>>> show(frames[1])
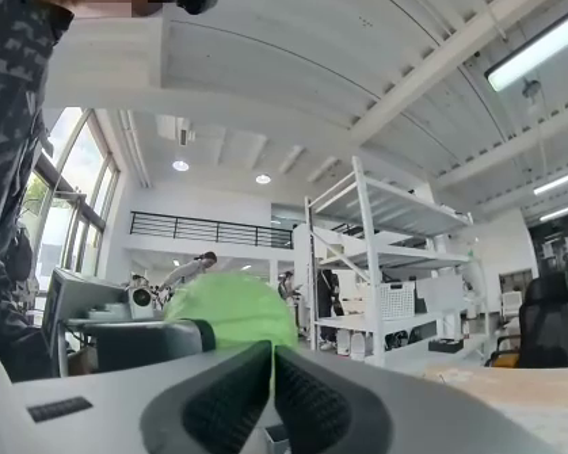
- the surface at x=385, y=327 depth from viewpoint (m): 0.91
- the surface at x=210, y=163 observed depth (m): 6.18
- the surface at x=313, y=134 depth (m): 1.95
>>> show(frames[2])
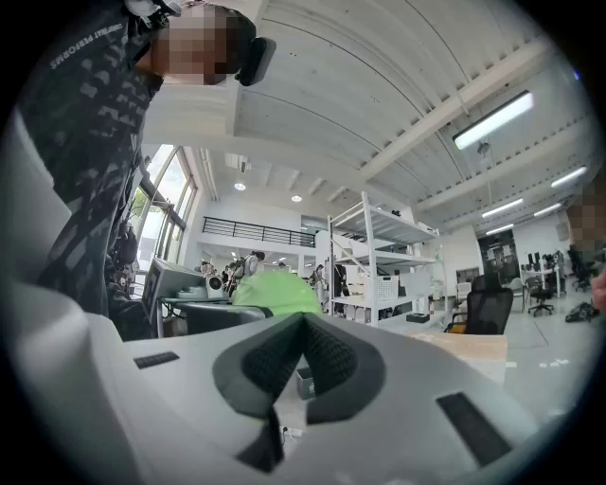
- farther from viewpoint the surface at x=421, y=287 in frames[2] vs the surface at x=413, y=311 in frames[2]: surface at x=413, y=311 in frames[2]
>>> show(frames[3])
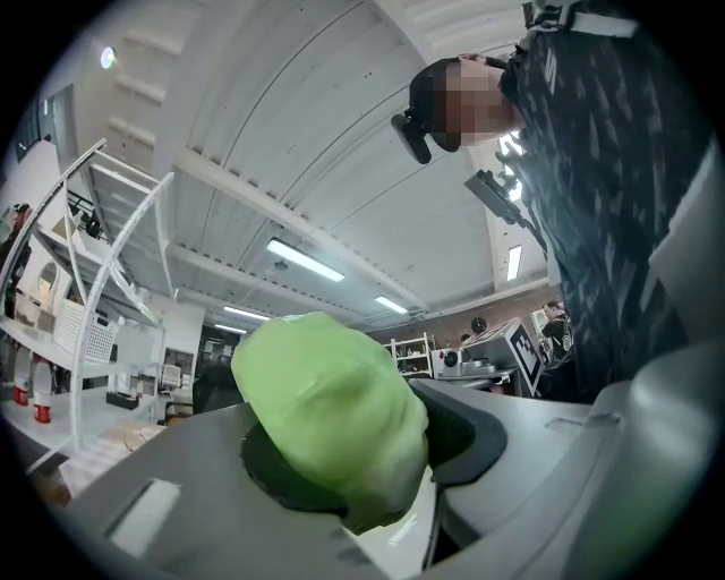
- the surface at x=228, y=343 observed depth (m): 5.15
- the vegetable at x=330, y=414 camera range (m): 0.06
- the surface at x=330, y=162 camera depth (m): 1.38
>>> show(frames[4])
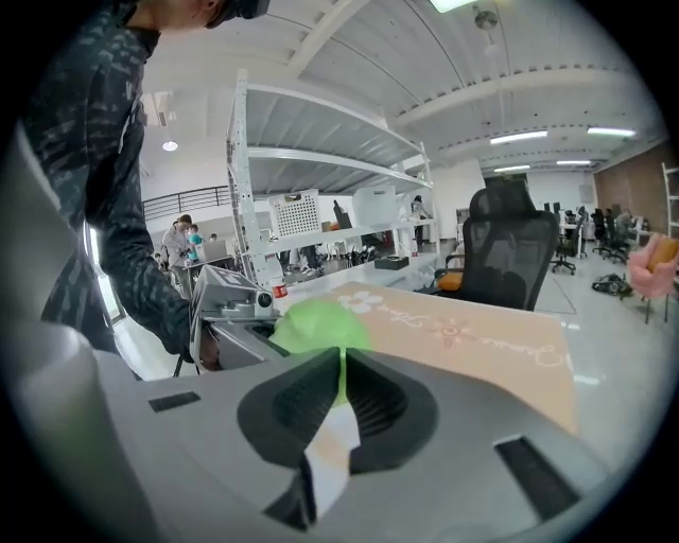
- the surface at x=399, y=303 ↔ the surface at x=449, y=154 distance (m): 4.85
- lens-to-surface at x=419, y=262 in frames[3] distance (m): 2.95
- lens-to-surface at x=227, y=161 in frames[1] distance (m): 6.15
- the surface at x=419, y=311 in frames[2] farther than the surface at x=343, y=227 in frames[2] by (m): 0.28
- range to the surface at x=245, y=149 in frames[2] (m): 1.49
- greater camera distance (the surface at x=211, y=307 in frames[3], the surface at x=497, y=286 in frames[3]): surface at x=211, y=307 in frames[3]
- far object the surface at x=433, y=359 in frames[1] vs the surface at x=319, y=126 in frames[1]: surface at x=319, y=126 in frames[1]
